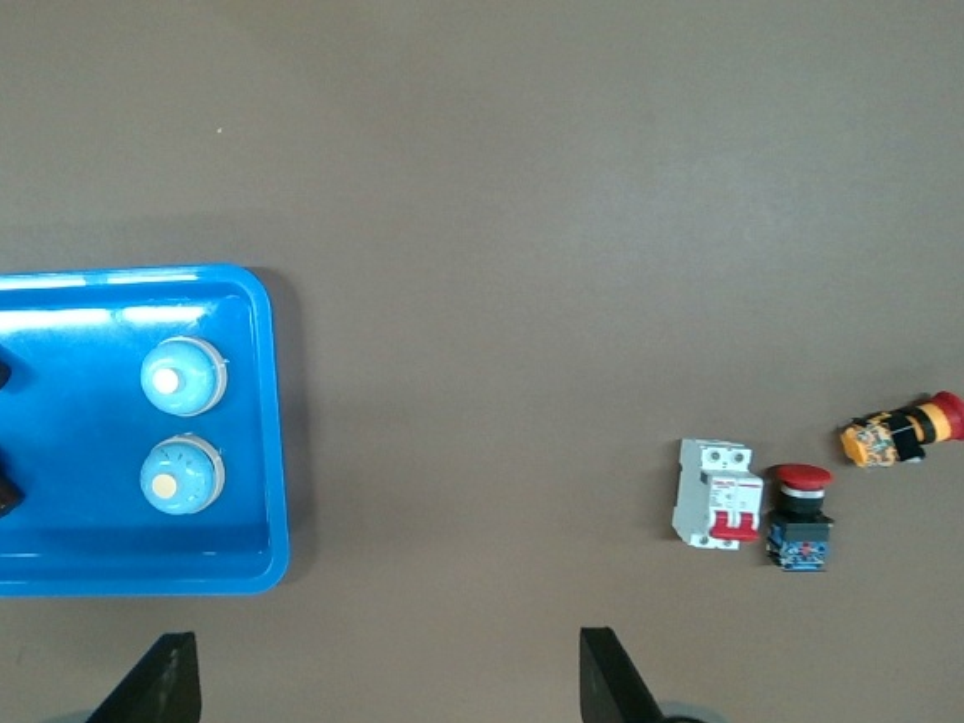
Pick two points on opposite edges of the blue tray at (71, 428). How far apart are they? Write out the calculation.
Real size: about 26.2 cm
Edges: (80, 272), (95, 594)
Size in pixels = sqrt((95 - 80)^2 + (594 - 272)^2) = 322 px
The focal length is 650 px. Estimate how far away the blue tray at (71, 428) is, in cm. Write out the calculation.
Distance = focal length * real size / size in pixels = 650 * 26.2 / 322 = 52.9 cm
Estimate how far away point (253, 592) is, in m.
0.52
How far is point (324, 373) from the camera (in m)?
0.52
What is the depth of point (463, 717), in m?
0.56
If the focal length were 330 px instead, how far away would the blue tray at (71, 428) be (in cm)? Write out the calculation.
Distance = focal length * real size / size in pixels = 330 * 26.2 / 322 = 26.9 cm
